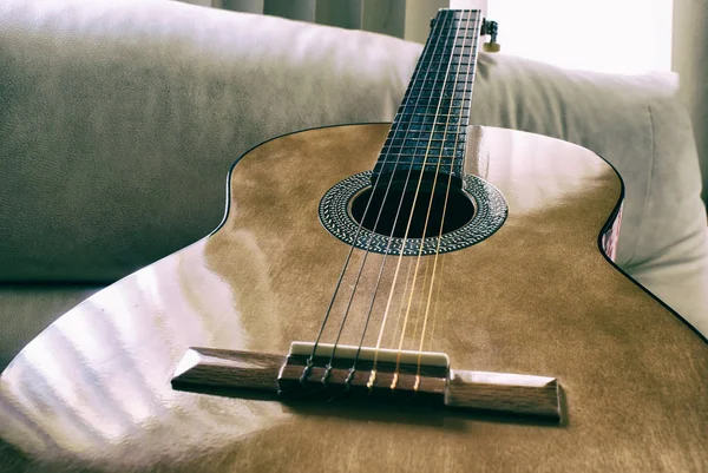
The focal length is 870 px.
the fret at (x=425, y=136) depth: 67.6 centimeters.
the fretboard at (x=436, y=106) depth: 70.7 centimeters.
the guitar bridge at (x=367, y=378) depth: 44.4 centimeters.
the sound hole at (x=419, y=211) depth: 63.7 centimeters.
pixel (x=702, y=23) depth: 97.8 centimeters.
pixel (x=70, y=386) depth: 45.5 centimeters.
